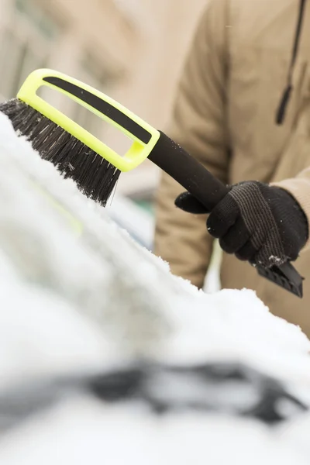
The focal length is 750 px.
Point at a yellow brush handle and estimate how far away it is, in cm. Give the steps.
Location: (98, 108)
Endpoints: (26, 78), (150, 151)
Span in pixels = sqrt((150 - 26)^2 + (151 - 78)^2) = 144 px
True span: about 18.5 cm
Depth = focal length * true span / span in pixels = 750 * 18.5 / 144 = 96.4 cm
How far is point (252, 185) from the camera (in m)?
1.08
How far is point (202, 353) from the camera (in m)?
0.80
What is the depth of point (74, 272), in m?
0.79
